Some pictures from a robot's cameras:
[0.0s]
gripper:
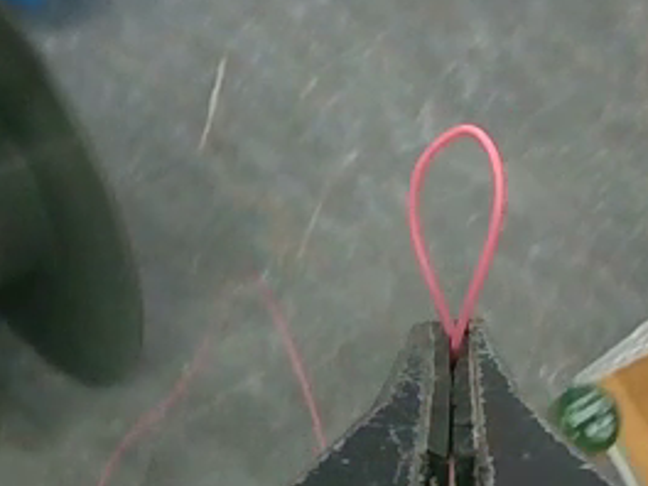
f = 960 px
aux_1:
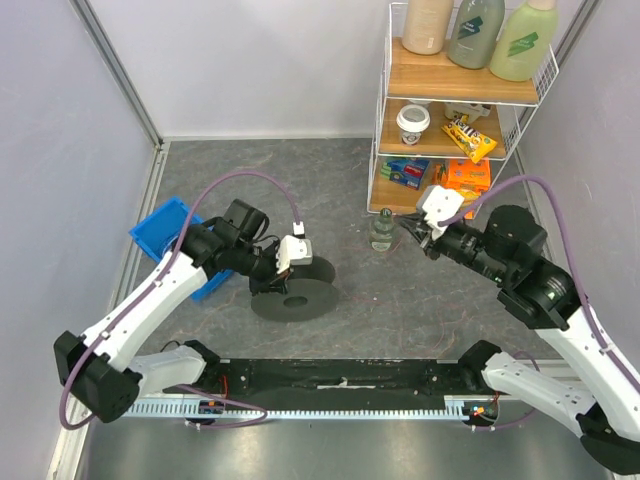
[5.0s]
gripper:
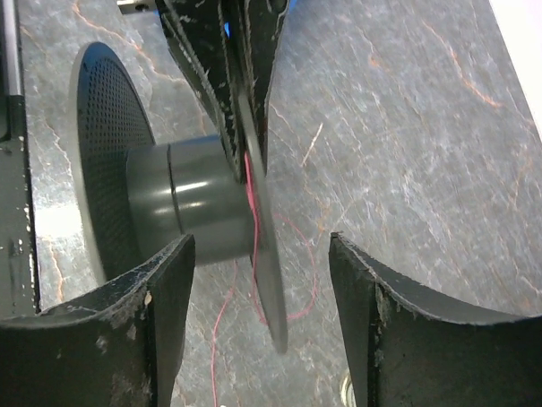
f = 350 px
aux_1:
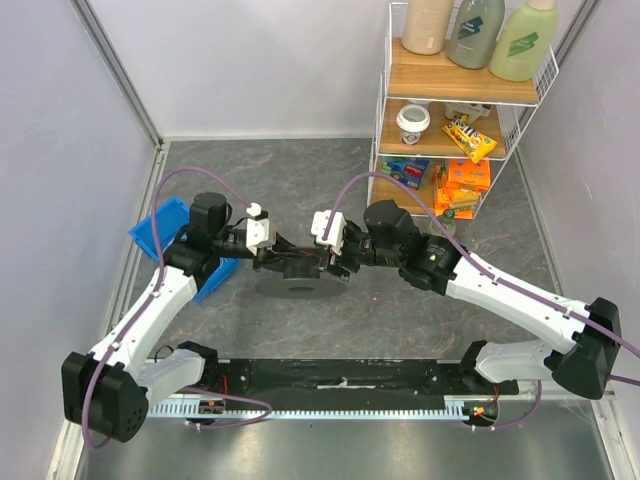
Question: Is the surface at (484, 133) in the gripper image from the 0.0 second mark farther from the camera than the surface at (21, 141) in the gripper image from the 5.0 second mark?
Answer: Yes

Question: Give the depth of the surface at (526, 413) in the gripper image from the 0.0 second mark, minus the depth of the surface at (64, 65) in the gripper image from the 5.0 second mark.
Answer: -27.7 centimetres

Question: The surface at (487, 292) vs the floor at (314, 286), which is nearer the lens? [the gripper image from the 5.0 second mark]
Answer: The floor at (314, 286)

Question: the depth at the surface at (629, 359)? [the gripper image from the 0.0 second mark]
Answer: 56.0 centimetres

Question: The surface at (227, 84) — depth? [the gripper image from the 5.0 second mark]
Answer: 13.3 centimetres

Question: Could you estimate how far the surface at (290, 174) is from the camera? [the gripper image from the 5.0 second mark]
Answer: 42.3 centimetres

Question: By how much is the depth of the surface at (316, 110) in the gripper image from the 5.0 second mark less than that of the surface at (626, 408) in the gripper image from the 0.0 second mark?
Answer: 9.2 centimetres

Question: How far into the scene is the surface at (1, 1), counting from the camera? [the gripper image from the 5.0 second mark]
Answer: 37.5 centimetres

